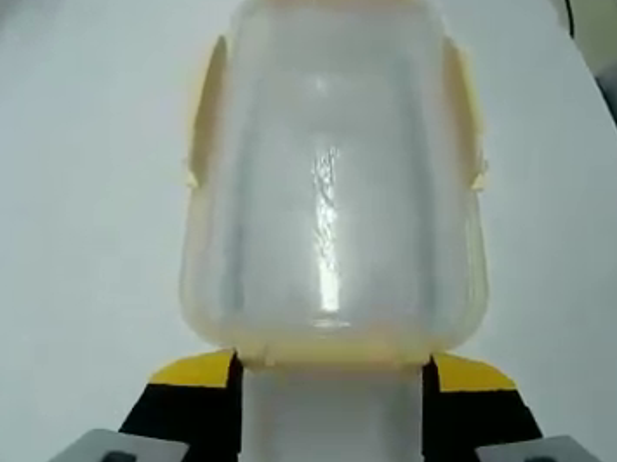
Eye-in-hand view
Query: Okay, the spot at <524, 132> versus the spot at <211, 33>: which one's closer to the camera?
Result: the spot at <524, 132>
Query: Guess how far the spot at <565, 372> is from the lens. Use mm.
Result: 167 mm
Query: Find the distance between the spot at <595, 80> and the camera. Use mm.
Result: 227 mm
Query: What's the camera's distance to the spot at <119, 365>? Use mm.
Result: 185 mm
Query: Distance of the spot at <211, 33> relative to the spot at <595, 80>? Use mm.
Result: 330 mm
